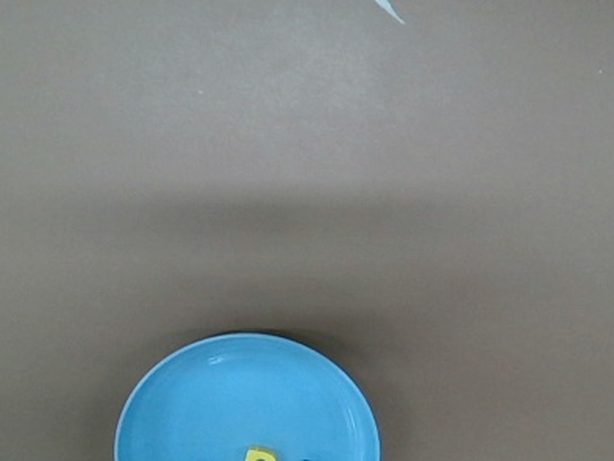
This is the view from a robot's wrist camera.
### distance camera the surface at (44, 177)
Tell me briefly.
The scene depth at the surface at (44, 177) is 43.4 centimeters.

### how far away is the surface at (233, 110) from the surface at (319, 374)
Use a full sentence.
The segment joining the surface at (319, 374) and the surface at (233, 110) has a length of 20.3 centimeters.

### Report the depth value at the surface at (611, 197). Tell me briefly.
The surface at (611, 197) sits 44.6 centimeters from the camera.

